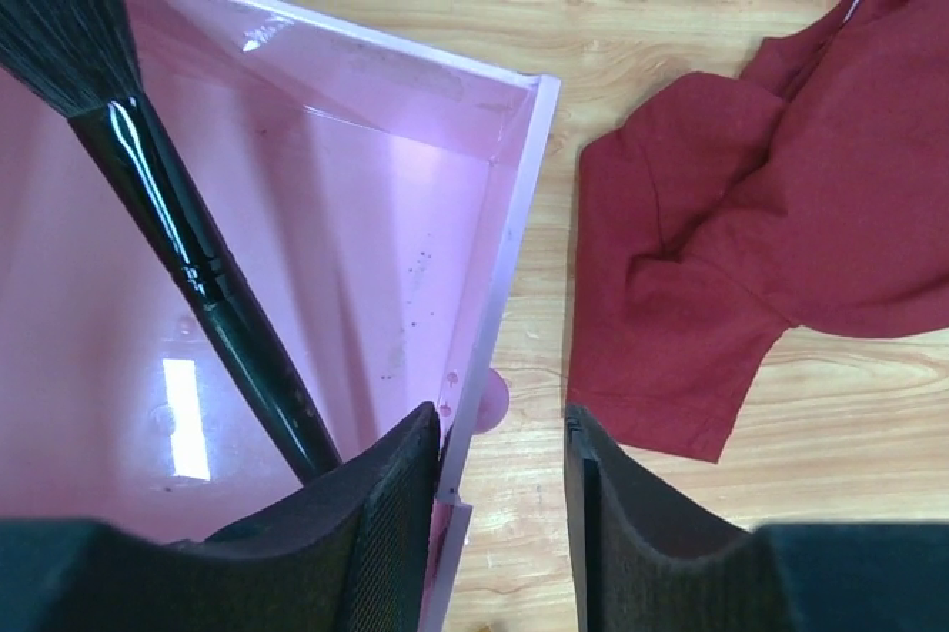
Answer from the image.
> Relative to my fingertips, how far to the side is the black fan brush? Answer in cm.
8.1 left
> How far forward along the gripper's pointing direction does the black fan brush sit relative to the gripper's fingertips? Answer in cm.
3.3
